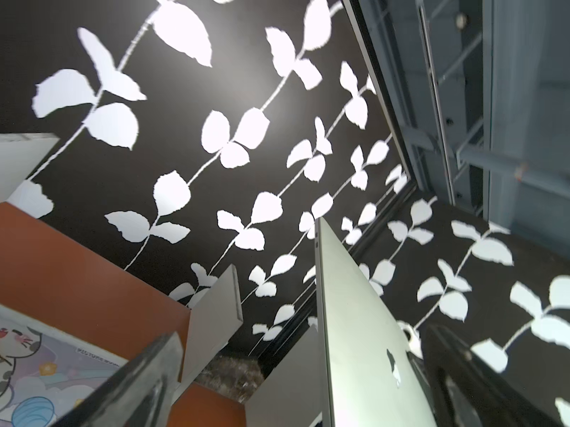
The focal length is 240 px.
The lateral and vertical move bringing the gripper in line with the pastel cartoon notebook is 0.348 metres left and 0.236 metres down.
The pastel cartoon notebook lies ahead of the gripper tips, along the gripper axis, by 0.122 metres.
